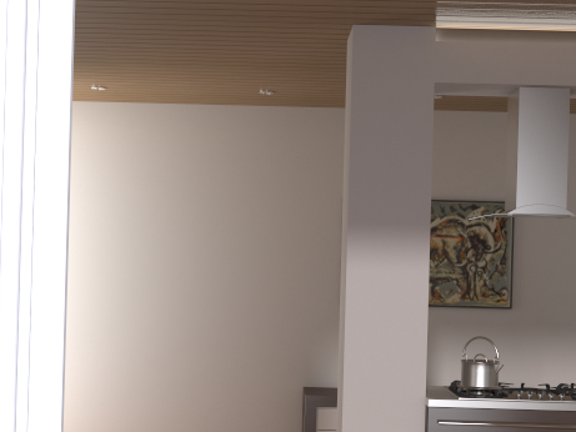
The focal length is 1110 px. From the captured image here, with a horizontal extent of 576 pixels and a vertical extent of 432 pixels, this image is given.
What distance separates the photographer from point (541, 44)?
17.8ft

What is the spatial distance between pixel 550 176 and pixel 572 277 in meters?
3.05

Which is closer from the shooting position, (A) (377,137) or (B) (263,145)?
(A) (377,137)

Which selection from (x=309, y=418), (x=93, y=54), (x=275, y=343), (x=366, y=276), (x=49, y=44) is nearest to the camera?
(x=49, y=44)

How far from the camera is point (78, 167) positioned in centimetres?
830

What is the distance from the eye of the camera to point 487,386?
5372 millimetres

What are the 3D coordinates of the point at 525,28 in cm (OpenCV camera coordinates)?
(114, -90, 542)

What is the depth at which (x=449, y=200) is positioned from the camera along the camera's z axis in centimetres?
833

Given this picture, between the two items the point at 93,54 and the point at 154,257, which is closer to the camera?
the point at 93,54

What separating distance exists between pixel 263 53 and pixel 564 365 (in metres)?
3.66

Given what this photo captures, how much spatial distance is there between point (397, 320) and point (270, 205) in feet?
10.1

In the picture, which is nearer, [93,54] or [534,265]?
[93,54]

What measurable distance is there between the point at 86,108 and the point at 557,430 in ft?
14.8

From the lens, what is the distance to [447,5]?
4985 mm

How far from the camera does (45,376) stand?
6.36 feet

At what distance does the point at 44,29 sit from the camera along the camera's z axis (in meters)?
1.96

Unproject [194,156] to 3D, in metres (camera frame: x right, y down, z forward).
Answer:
(-0.71, -0.44, 8.33)

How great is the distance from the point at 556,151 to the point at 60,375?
13.1ft

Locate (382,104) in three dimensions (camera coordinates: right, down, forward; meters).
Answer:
(0.46, -0.54, 5.41)

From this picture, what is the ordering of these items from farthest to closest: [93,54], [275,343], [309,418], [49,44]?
1. [275,343]
2. [309,418]
3. [93,54]
4. [49,44]

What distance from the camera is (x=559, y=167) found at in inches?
216

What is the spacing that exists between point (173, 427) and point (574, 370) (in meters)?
3.03

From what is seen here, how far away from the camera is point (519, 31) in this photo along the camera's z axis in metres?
5.46
